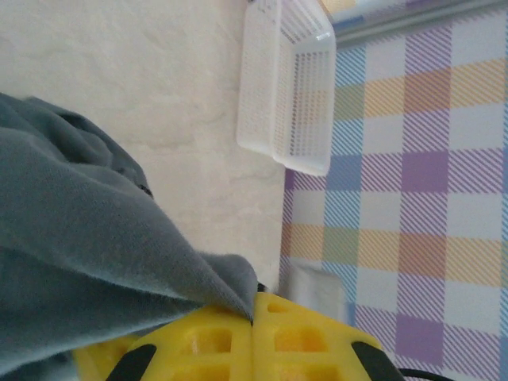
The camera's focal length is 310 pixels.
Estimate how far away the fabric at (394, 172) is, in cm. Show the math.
True size ≈ 71.5 cm
Opposite edges: (394, 38), (394, 359)
Size in pixels = 359 − 38 = 321 px
Distance from the camera = focal length × true size / size in pixels = 310 × 71.5 / 321 = 69.0 cm
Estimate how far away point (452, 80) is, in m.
0.641
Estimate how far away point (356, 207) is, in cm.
73.2
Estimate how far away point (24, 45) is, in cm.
31.1
